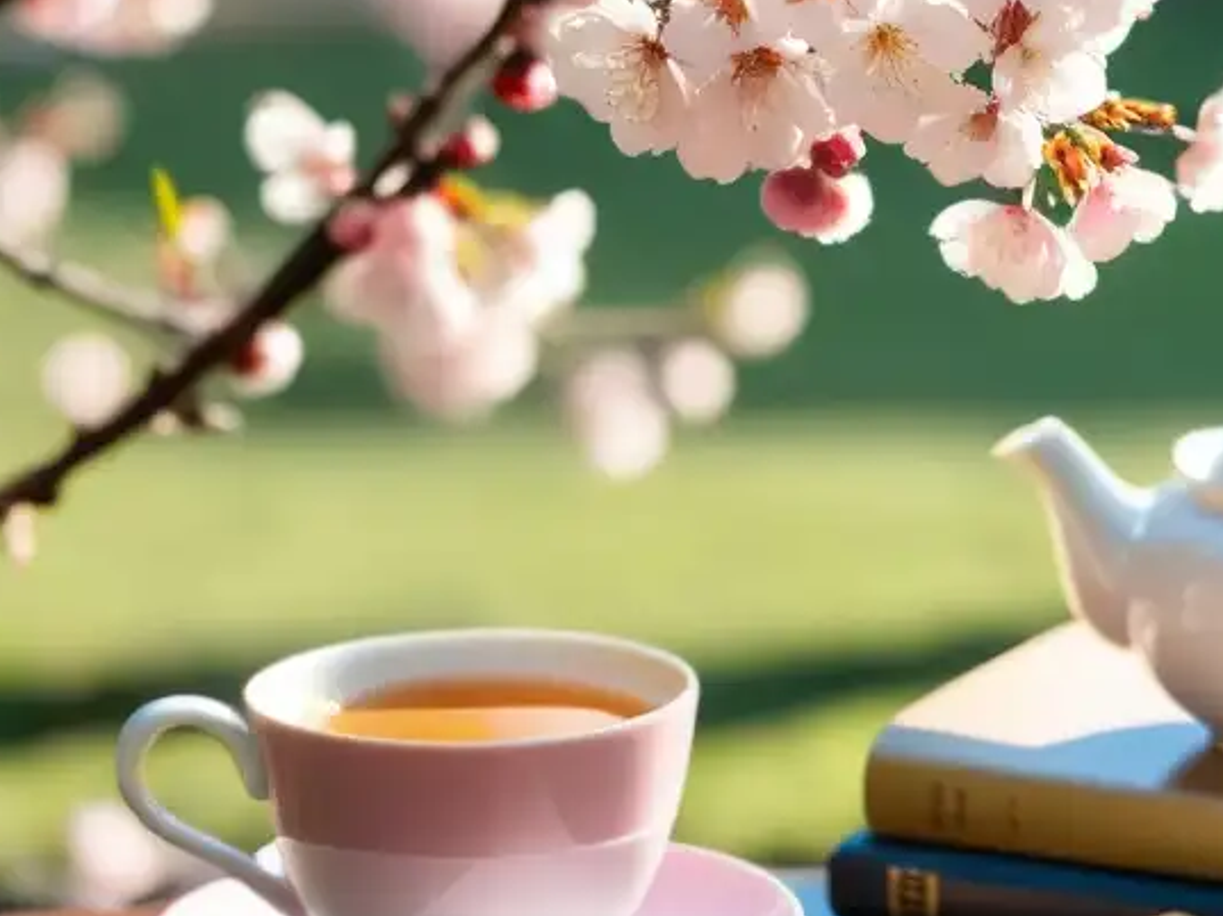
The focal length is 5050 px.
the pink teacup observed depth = 42.0 inches
